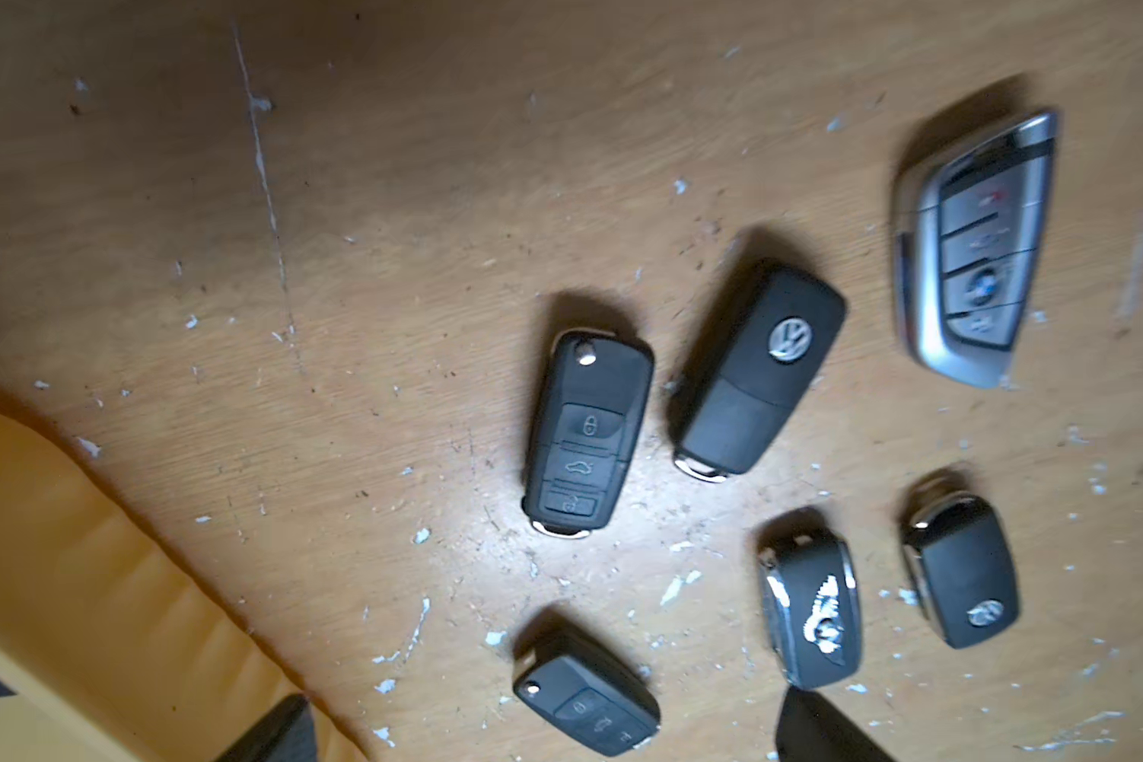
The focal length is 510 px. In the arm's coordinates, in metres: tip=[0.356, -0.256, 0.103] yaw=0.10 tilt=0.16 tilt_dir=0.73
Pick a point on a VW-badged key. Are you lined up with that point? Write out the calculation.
VW-badged key: pixel (761, 373)
Going straight down, the gripper lands at: (506, 476)
Gap right in the picture ~ 0.078 m
Gap up in the picture ~ 0.038 m
Picture right, in the arm's axes = (cos(yaw), sin(yaw)) = (cos(0.10), sin(0.10)) = (0.995, 0.100)
Picture up, in the arm's axes = (-sin(yaw), cos(yaw)) = (-0.100, 0.995)
Move = gap right * picture right + gap up * picture up = 0.078 * (0.995, 0.100) + 0.038 * (-0.100, 0.995) = (0.074, 0.046) m
Goal = tip + move = (0.356, -0.256) + (0.074, 0.046) = (0.430, -0.210) m
Length of the move = sqrt(0.074**2 + 0.046**2) = 0.087 m
Lined up (within 0.02 m)? 0.087 >= 0.02, so no
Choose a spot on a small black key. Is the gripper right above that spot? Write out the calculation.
Small black key: pixel (582, 704)
Going straight down, the gripper lands at: (506, 476)
Gap right in the picture ~ 0.026 m
Gap up in the picture ~ -0.089 m
Picture right, in the arm's axes = (cos(yaw), sin(yaw)) = (cos(0.10), sin(0.10)) = (0.995, 0.100)
Picture up, in the arm's axes = (-sin(yaw), cos(yaw)) = (-0.100, 0.995)
Move = gap right * picture right + gap up * picture up = 0.026 * (0.995, 0.100) + (-0.089) * (-0.100, 0.995) = (0.035, -0.086) m
Goal = tip + move = (0.356, -0.256) + (0.035, -0.086) = (0.391, -0.342) m
Length of the move = sqrt(0.035**2 + (-0.086)**2) = 0.093 m
Lined up (within 0.02 m)? 0.093 >= 0.02, so no
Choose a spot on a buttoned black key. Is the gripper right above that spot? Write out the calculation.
Buttoned black key: pixel (586, 432)
Going straight down, the gripper lands at: (506, 476)
Gap right in the picture ~ 0.024 m
Gap up in the picture ~ 0.022 m
Picture right, in the arm's axes = (cos(yaw), sin(yaw)) = (cos(0.10), sin(0.10)) = (0.995, 0.100)
Picture up, in the arm's axes = (-sin(yaw), cos(yaw)) = (-0.100, 0.995)
Move = gap right * picture right + gap up * picture up = 0.024 * (0.995, 0.100) + 0.022 * (-0.100, 0.995) = (0.022, 0.024) m
Goal = tip + move = (0.356, -0.256) + (0.022, 0.024) = (0.378, -0.232) m
Length of the move = sqrt(0.022**2 + 0.024**2) = 0.033 m
Lined up (within 0.02 m)? 0.033 >= 0.02, so no
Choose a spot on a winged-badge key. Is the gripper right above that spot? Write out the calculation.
Winged-badge key: pixel (813, 597)
Going straight down, the gripper lands at: (506, 476)
Gap right in the picture ~ 0.114 m
Gap up in the picture ~ -0.047 m
Picture right, in the arm's axes = (cos(yaw), sin(yaw)) = (cos(0.10), sin(0.10)) = (0.995, 0.100)
Picture up, in the arm's axes = (-sin(yaw), cos(yaw)) = (-0.100, 0.995)
Move = gap right * picture right + gap up * picture up = 0.114 * (0.995, 0.100) + (-0.047) * (-0.100, 0.995) = (0.118, -0.035) m
Goal = tip + move = (0.356, -0.256) + (0.118, -0.035) = (0.474, -0.291) m
Length of the move = sqrt(0.118**2 + (-0.035)**2) = 0.123 m
Lined up (within 0.02 m)? 0.123 >= 0.02, so no
